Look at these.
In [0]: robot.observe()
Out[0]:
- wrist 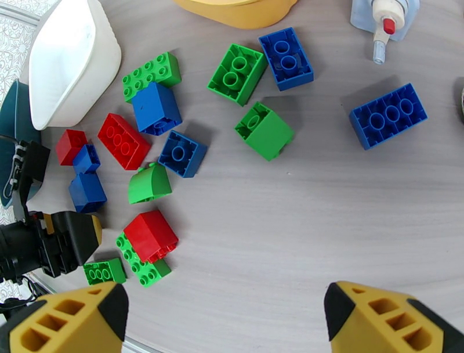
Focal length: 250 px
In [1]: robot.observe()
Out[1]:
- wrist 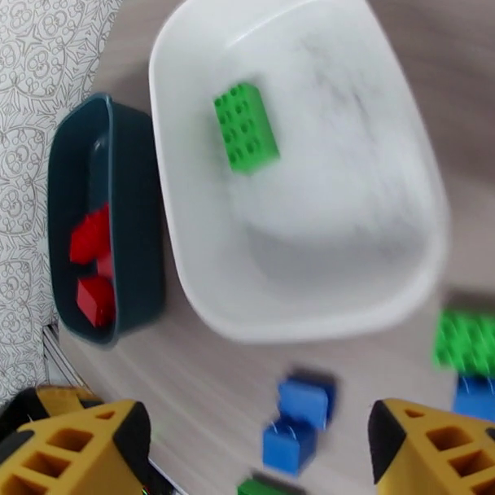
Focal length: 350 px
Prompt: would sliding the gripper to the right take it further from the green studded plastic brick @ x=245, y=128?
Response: Yes

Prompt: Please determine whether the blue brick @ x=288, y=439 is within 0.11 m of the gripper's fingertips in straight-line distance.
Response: No

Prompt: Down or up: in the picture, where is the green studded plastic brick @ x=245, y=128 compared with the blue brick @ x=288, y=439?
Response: Up

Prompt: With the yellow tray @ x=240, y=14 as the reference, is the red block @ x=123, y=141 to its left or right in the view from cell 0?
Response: Left

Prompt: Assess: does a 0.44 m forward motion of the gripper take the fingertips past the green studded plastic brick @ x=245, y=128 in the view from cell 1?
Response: Yes

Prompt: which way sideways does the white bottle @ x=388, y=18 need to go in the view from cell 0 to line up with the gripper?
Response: Left

